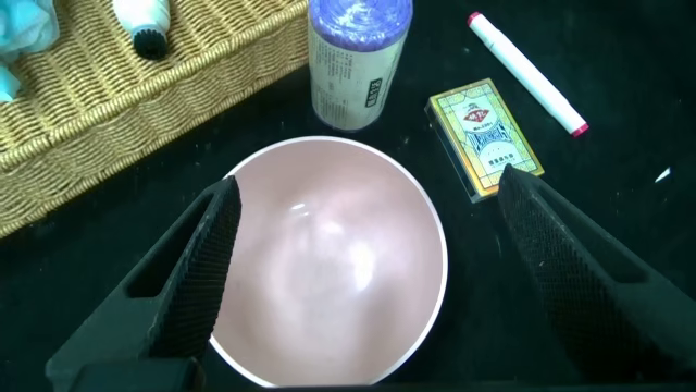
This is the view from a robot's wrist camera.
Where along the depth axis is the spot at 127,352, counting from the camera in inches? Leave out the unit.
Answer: 2.4
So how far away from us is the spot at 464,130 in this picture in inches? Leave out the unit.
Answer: 11.5
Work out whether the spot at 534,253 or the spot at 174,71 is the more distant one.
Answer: spot at 174,71
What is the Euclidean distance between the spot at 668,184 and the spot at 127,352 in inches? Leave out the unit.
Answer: 16.2
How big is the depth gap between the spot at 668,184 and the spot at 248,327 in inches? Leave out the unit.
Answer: 3.3
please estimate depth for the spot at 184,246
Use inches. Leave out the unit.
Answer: 3.4
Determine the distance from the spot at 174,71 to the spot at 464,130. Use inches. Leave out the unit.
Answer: 8.9
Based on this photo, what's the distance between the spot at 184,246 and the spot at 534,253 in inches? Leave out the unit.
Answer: 3.7
